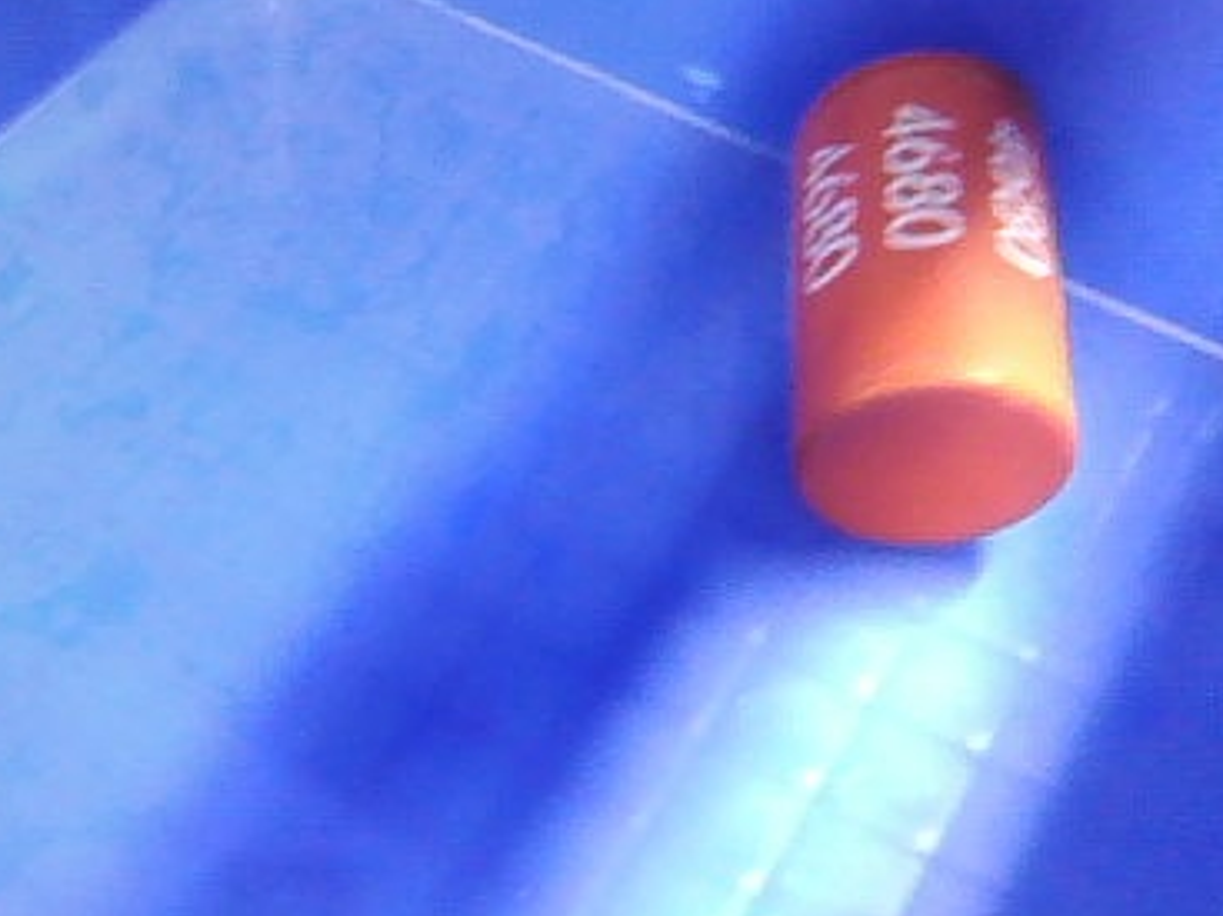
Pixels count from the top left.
Okay, and how long is the capacitor? Answer in millimetres. Answer: ~90mm
